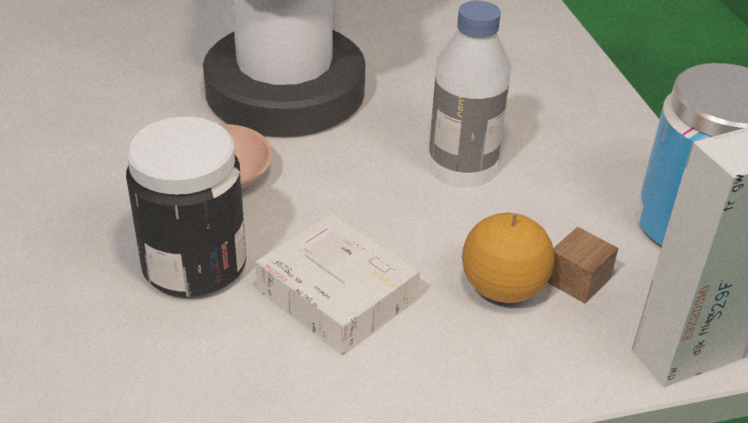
### Point (256,51) is how far from the camera? (in m)
0.795

### which of the jar at (186,205) and the bottle at (469,100) does the camera see from farther away
bottle

### Of point (516,301) and point (639,159), which has the smaller depth?
point (516,301)

### Point (684,152) is how far from the camera? (in m)
0.664

### Depth estimate for the box at (337,282), please. (in m)
0.644

### Determine whether the block at (582,264) is located at a distance greater than 1.5m from the camera.
no

